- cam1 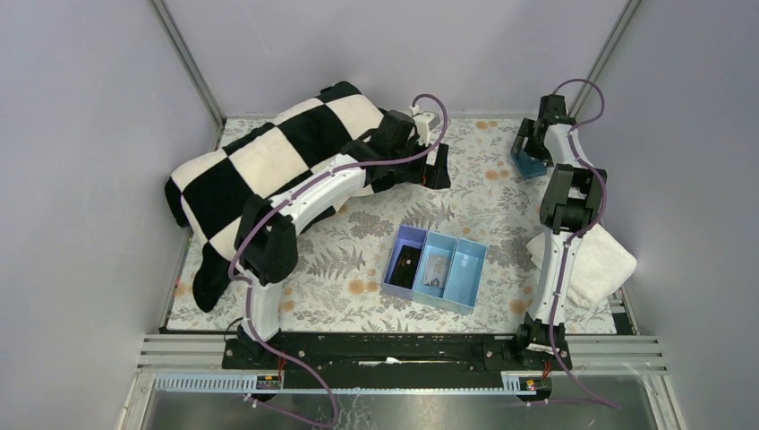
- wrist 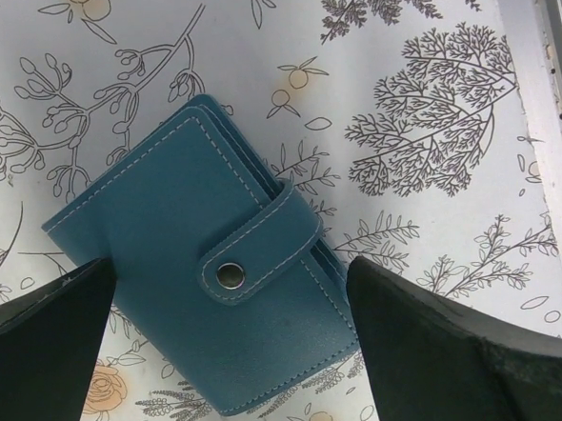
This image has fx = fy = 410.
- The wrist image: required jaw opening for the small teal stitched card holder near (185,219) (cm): 10
